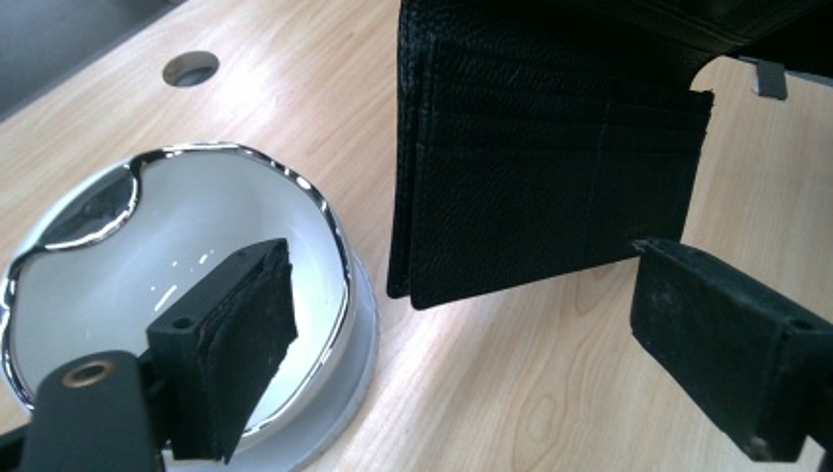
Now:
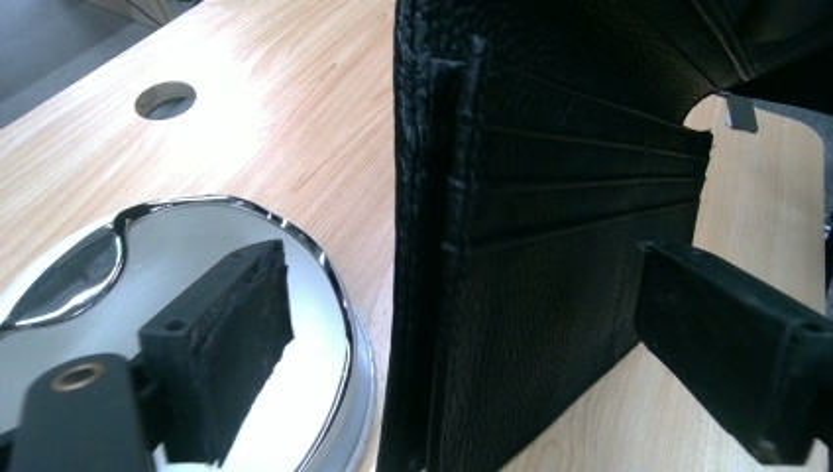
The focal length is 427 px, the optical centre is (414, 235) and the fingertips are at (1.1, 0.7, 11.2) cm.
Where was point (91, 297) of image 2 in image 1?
[109, 229]
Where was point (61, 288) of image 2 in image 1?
[84, 218]
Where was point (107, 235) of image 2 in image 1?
[125, 174]
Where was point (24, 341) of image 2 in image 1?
[53, 262]
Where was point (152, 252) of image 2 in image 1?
[168, 193]
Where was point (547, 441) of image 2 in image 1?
[541, 393]
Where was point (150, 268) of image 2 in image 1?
[167, 207]
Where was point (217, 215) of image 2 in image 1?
[229, 164]
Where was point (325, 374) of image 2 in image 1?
[324, 316]
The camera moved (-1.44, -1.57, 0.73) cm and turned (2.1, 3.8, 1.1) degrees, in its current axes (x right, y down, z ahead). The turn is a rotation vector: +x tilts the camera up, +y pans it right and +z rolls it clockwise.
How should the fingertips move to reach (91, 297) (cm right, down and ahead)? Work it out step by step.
Match in image 1: (109, 229)
Lens distortion: small
Corrected for the turn = (109, 229) rotated by (-2.1, -3.8, -1.1) degrees = (64, 251)
Parallax in y = 251 - 297 = -46 px
Pixels from centre = 251 - 235 = 16 px
Depth = (focal length * move down - pixels from centre * move ahead) / parallax = (427 * (-1.57) - 16 * 0.73) / (-46) = (-670.39 - 11.68) / (-46) = -682.07 / (-46) = 14.8 cm
Right of the camera ≈ -11.4 cm
Down from the camera ≈ 2.2 cm
From the fingertips = (right, down, depth) - fingertips = (-11.4, 2.2, 14.8) - (1.1, 0.7, 11.2) = (-12.5, 1.5, 3.6) cm
Is that point where the fingertips would close? no
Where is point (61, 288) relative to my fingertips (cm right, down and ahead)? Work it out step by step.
Match in image 1: (84, 218)
Lens distortion: small
Corrected for the turn = (84, 218) rotated by (-2.1, -3.8, -1.1) degrees = (36, 240)
Parallax in y = 240 - 288 = -48 px
Pixels from centre = 240 - 235 = 5 px
Depth = (focal length * move down - pixels from centre * move ahead) / parallax = (427 * (-1.57) - 5 * 0.73) / (-48) = (-670.39 - 3.65) / (-48) = -674.04 / (-48) = 14.0 cm
Right of the camera = (x - centre x) * depth / focal length = (61 - 414) * 14.0 / 427 = -11.6 cm
Down from the camera = (y - centre y) * depth / focal length = (288 - 235) * 14.0 / 427 = 1.7 cm
From the fingertips = (right, down, depth) - fingertips = (-11.6, 1.7, 14.0) - (1.1, 0.7, 11.2) = (-12.7, 1.0, 2.8) cm
Is that point where the fingertips would close? no
